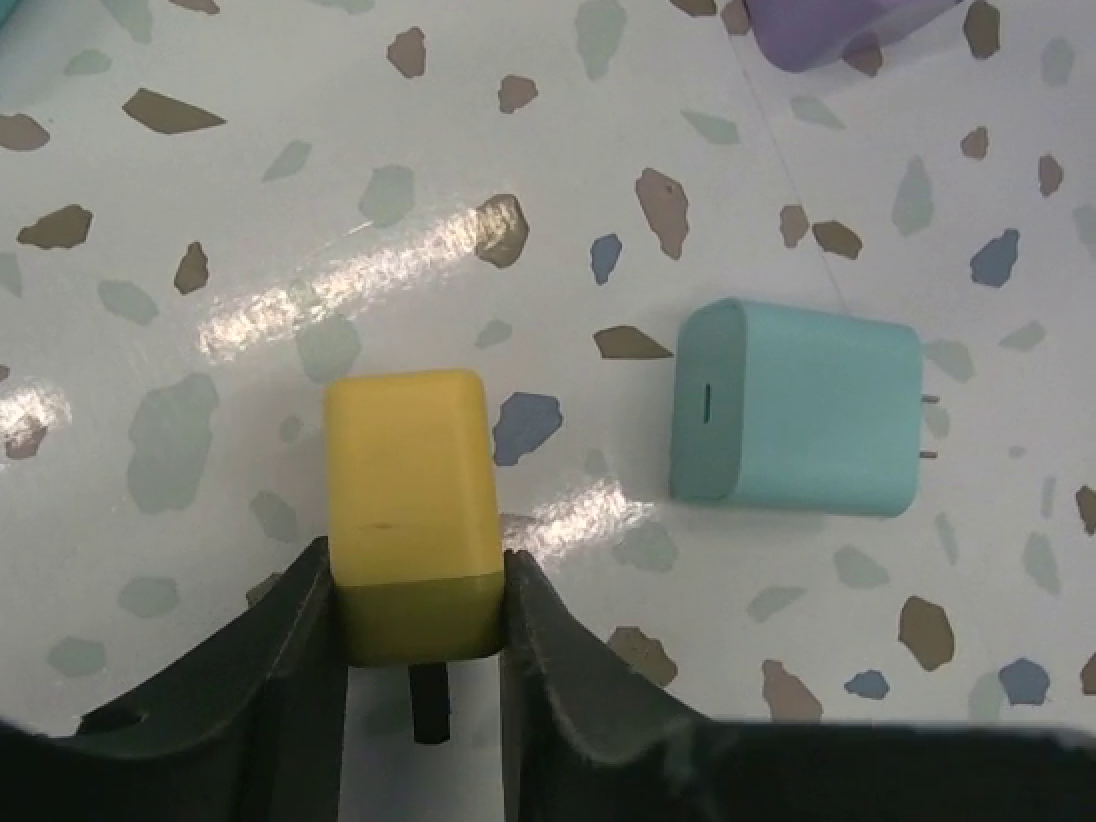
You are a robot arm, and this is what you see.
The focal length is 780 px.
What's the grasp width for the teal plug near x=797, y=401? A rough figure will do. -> 5 cm.
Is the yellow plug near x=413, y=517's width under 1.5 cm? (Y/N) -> N.
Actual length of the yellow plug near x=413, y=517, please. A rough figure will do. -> 5 cm.
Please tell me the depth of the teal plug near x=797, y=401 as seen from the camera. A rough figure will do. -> 15 cm.
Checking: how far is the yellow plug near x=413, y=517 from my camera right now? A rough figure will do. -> 12 cm.
